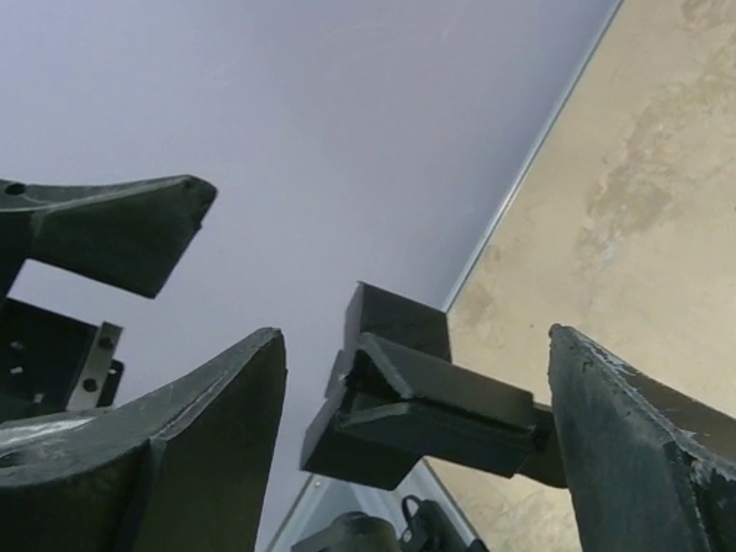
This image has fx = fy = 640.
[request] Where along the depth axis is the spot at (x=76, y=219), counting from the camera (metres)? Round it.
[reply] 0.24 metres
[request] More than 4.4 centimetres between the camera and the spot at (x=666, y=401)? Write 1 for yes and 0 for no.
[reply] 1
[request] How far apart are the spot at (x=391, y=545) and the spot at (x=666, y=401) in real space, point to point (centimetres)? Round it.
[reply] 39 centimetres
